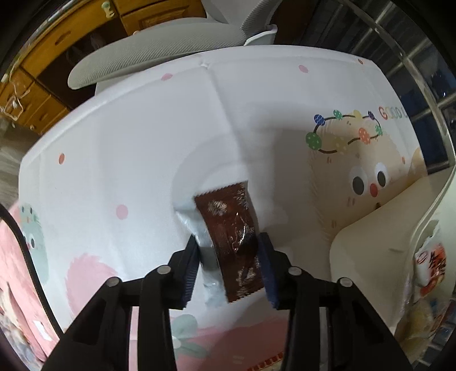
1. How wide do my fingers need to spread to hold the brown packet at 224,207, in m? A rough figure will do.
The brown packet at 224,207 measures 0.03 m across.
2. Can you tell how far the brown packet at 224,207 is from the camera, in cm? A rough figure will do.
The camera is separated from the brown packet at 224,207 by 12 cm.
